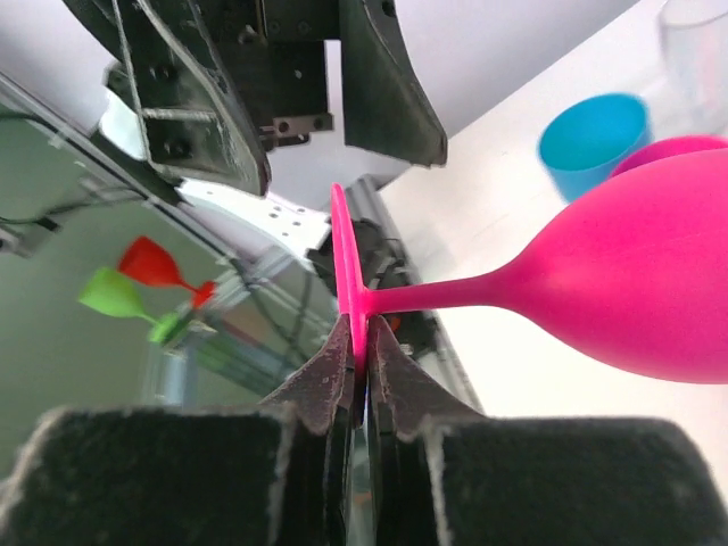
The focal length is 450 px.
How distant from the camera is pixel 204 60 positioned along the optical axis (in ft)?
0.50

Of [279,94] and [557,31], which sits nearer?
[279,94]

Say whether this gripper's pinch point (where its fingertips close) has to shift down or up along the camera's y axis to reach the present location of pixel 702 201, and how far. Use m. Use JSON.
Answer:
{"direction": "up", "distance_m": 0.036}

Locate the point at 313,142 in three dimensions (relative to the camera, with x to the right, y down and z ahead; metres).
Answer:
(-0.093, -0.223, 0.760)

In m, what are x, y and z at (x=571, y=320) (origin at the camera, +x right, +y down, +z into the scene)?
(0.063, 0.015, 0.136)

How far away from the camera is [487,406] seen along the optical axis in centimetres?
44.8

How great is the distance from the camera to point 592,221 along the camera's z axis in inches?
5.30

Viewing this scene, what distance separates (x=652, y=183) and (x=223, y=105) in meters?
0.14

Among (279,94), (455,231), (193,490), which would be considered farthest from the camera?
(455,231)

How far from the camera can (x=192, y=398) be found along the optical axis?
0.80m

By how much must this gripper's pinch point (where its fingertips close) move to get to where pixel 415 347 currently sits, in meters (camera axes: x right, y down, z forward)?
(0.059, 0.072, 0.379)

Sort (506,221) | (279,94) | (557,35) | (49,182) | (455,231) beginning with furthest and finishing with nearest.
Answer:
(557,35) > (49,182) > (455,231) > (506,221) > (279,94)

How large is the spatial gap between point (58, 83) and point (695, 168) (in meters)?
0.75

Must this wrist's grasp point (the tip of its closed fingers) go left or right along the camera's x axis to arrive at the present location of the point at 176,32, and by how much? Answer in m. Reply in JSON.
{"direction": "left", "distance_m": 0.064}

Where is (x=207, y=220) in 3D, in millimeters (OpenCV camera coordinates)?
(-291, -96, 805)

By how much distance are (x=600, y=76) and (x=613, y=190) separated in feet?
1.95

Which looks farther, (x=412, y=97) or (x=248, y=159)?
(x=412, y=97)

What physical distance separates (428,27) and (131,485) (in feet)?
2.50

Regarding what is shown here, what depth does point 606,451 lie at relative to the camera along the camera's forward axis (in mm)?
33

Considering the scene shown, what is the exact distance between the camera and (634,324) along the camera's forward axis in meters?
0.13

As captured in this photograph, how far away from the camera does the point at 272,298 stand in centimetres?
86.7

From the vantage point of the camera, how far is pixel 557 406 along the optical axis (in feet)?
1.34

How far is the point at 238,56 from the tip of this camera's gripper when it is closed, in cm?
14.0

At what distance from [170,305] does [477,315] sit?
68.6 centimetres

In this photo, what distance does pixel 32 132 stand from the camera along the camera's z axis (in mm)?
628

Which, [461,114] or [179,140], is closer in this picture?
[179,140]

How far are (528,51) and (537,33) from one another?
0.03 m
